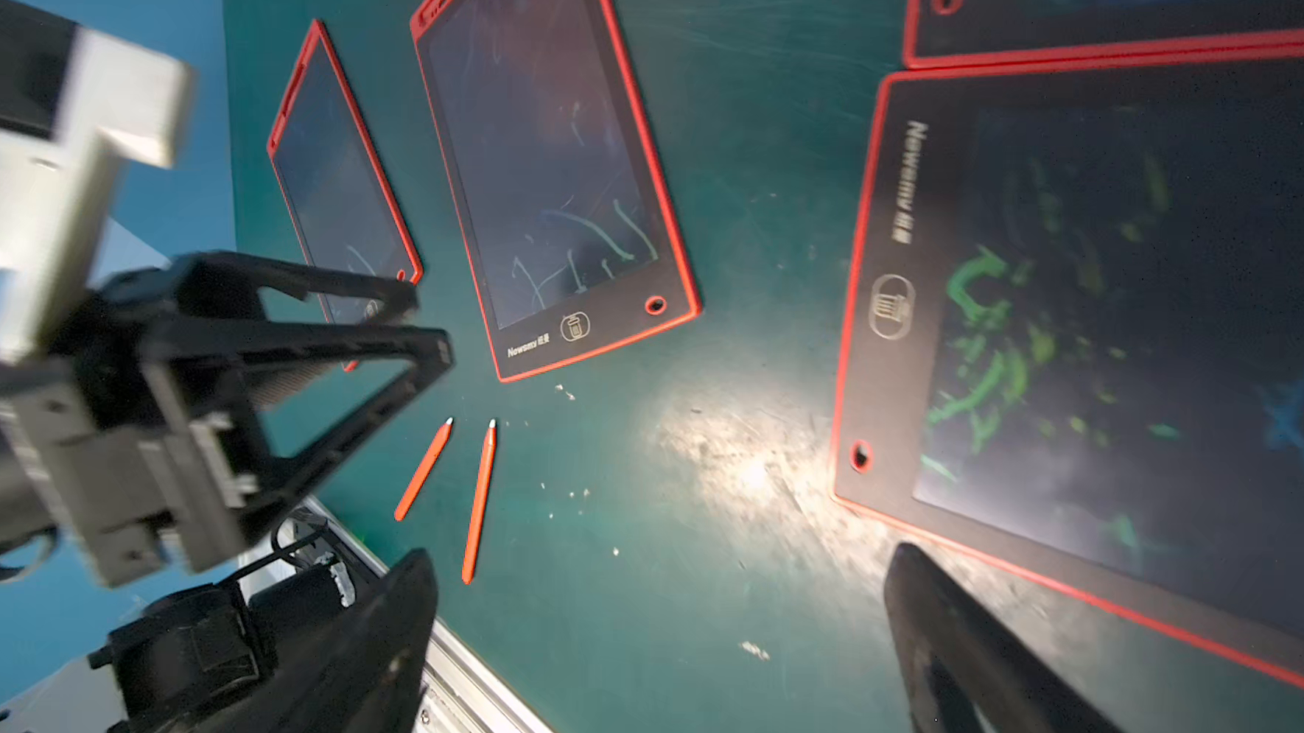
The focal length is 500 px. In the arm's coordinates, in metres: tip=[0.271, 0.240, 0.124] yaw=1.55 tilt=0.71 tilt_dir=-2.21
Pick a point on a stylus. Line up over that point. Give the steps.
Stylus: pixel (489, 446)
Spot straight below the gripper: (836, 431)
Error right in the image ≈ -0.206 m
Error up in the image ≈ -0.048 m
Image right, in the arm's axes = (cos(yaw), sin(yaw)) = (cos(1.55), sin(1.55)) = (0.021, 1.000)
Image up, in the arm's axes = (-sin(yaw), cos(yaw)) = (-1.000, 0.021)
Move = error right × image right + error up × image up = -0.206 × (0.021, 1.000) + (-0.048) × (-1.000, 0.021) = (0.044, -0.207) m
Goal = tip + move = (0.271, 0.240) + (0.044, -0.207) = (0.315, 0.033) m
Distance to move = √(0.044² + (-0.207)²) = 0.212 m
Lined up before the move (within 0.02 m)? 0.212 ≥ 0.02, so no
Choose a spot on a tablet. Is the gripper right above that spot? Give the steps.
Tablet: pixel (583, 281)
Spot straight below the gripper: (836, 431)
Error right in the image ≈ -0.126 m
Error up in the image ≈ 0.049 m
Image right, in the arm's axes = (cos(yaw), sin(yaw)) = (cos(1.55), sin(1.55)) = (0.021, 1.000)
Image up, in the arm's axes = (-sin(yaw), cos(yaw)) = (-1.000, 0.021)
Move = error right × image right + error up × image up = -0.126 × (0.021, 1.000) + 0.049 × (-1.000, 0.021) = (-0.052, -0.125) m
Goal = tip + move = (0.271, 0.240) + (-0.052, -0.125) = (0.219, 0.115) m
Distance to move = √((-0.052)² + (-0.125)²) = 0.135 m
Lined up (within 0.02 m)? 0.135 ≥ 0.02, so no
